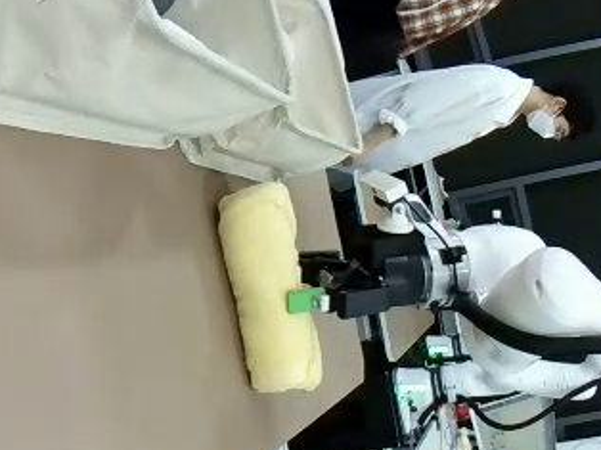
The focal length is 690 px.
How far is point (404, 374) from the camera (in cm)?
213.2
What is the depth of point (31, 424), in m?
0.41
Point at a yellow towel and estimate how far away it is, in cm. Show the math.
Position in the image: (255, 217)
Edge pixels: (250, 188), (288, 390)
Size in pixels = √((288 - 250)² + (390 - 188)²) = 206 px
Actual size ≈ 20.5 cm
Depth = focal length × actual size / size in pixels = 690 × 20.5 / 206 = 68.7 cm
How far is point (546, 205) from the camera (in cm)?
395.0
